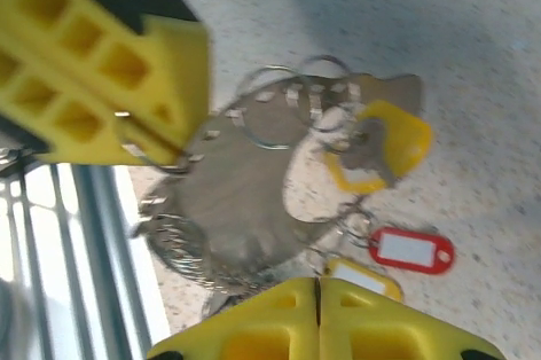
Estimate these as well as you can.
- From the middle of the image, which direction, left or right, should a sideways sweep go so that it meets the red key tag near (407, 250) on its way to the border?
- right
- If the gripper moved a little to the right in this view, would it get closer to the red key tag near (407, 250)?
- yes
